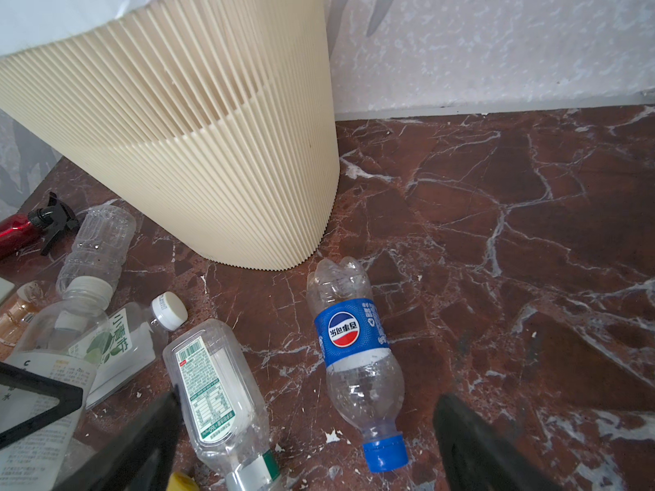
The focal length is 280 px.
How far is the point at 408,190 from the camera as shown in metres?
0.356

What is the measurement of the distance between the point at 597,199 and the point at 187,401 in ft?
1.416

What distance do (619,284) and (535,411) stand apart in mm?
134

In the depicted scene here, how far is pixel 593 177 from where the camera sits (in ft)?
1.050

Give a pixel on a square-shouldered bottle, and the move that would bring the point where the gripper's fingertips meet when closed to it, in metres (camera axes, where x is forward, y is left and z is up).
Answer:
[214, 391], offset (0.125, 0.084, -0.061)

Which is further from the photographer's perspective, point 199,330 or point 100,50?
point 199,330

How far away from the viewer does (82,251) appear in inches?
12.98

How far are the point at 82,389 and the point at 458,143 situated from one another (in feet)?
1.566

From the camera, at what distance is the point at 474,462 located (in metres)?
0.076

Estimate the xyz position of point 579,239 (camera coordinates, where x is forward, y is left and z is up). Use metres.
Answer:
(0.291, -0.243, 0.005)

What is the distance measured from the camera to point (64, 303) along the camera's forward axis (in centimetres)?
30.3

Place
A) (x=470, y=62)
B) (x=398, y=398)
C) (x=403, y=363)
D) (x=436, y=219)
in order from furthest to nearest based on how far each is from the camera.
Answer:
(x=470, y=62)
(x=436, y=219)
(x=403, y=363)
(x=398, y=398)

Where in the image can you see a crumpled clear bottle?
(360, 340)

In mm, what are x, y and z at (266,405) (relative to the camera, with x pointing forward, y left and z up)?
(264, 60, -146)

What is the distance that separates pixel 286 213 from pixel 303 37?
0.127 m

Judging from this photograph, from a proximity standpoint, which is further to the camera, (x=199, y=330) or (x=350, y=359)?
(x=199, y=330)

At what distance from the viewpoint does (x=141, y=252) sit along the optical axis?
39.2 cm

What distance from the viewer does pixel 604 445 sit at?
0.217 m

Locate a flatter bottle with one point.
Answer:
(125, 344)

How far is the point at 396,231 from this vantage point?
331 mm
